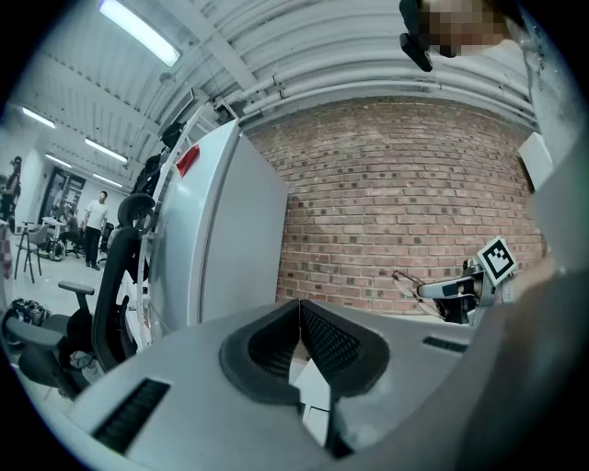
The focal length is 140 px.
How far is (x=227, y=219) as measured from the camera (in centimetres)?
47.4

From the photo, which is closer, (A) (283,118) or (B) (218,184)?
(B) (218,184)

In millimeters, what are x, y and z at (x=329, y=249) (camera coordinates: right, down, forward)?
(199, 94, 796)

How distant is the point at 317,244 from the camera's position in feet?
2.726

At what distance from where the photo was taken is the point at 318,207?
0.880 m

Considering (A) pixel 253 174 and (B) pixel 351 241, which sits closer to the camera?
(A) pixel 253 174

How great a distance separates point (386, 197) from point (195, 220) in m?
0.932

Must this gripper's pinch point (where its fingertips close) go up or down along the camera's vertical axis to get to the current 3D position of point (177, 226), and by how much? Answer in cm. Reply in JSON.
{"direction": "up", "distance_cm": 7.9}

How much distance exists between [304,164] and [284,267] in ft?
2.546

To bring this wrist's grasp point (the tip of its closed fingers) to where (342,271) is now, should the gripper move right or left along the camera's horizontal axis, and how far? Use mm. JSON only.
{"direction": "right", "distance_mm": 254}

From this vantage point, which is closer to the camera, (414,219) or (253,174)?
(253,174)

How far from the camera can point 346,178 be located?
0.849 m

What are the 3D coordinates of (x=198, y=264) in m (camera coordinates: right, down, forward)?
(-0.290, 0.091, 0.359)

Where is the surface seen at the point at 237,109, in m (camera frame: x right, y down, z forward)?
(-0.666, -1.437, 1.206)

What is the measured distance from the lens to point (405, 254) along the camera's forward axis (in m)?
0.628

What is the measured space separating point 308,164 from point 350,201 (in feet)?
1.461

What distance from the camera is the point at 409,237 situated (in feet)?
2.077

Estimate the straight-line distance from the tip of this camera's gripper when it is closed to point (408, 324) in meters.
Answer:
0.078

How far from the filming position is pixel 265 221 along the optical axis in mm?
689

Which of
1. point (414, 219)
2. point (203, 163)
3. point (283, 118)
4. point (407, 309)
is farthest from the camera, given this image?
point (283, 118)

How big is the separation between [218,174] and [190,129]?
72.8cm

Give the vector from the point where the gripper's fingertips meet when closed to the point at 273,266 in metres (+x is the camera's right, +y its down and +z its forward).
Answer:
(-0.133, 0.131, 0.657)

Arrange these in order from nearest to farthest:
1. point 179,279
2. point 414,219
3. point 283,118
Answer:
point 179,279 < point 414,219 < point 283,118

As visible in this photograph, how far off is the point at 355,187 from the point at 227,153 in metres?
0.730

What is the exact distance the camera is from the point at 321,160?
0.950 meters

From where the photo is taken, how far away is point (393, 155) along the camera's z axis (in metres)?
0.749

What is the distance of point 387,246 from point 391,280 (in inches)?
7.23
